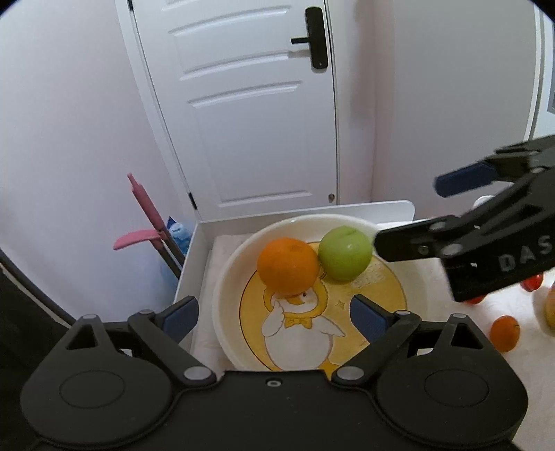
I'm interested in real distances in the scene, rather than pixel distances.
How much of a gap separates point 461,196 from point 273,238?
550 millimetres

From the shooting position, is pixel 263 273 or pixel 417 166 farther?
pixel 417 166

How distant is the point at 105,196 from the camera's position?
70.9 centimetres

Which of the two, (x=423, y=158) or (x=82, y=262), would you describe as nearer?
(x=82, y=262)

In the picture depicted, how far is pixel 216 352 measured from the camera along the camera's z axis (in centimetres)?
21.5

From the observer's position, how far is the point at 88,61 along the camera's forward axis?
1.733ft

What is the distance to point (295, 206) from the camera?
1391mm

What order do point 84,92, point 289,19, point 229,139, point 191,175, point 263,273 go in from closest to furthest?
point 263,273
point 84,92
point 289,19
point 229,139
point 191,175

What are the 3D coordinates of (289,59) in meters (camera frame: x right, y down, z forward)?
(0.059, -0.719, 0.854)

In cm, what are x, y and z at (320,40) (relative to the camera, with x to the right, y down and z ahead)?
(17.9, -77.5, 77.5)

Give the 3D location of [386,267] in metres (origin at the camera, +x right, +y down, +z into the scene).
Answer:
(0.120, 0.031, 0.258)

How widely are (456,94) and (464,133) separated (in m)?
0.10

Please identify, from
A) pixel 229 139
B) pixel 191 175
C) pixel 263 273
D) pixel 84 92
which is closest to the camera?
pixel 263 273

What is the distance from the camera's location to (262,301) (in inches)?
9.87

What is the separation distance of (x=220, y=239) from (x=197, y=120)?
929 millimetres

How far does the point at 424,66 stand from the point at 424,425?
0.83m

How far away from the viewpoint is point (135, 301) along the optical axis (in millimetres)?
821

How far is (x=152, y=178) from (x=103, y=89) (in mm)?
471

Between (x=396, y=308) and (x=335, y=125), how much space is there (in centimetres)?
102.7

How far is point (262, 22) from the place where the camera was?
2.422 feet

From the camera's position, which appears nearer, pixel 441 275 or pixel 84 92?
pixel 441 275

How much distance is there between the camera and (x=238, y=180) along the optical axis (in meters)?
1.26

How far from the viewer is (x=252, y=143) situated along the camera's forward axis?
3.681 feet
